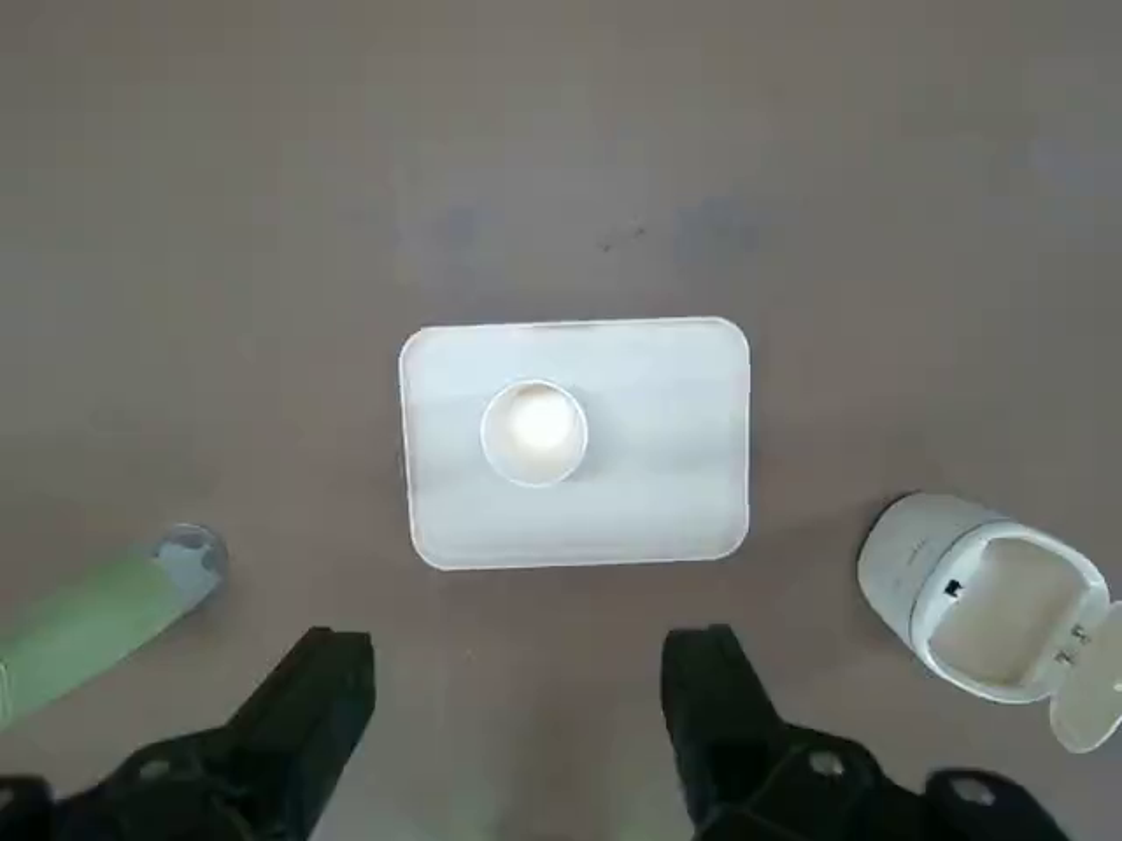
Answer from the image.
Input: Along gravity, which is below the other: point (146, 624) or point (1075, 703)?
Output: Point (146, 624)
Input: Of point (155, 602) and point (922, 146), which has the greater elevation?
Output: Point (155, 602)
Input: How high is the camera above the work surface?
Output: Around 60.0 centimetres
